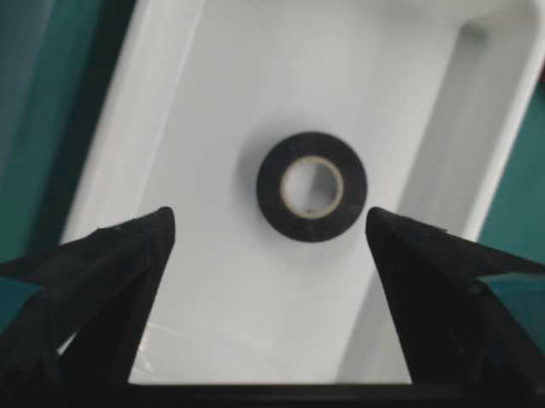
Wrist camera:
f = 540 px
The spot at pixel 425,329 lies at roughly 13 cm from the camera.
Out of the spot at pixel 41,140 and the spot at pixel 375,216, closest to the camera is the spot at pixel 375,216.
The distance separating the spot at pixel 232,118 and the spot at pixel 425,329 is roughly 23 cm.
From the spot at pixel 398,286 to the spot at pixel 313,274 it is 20 cm.
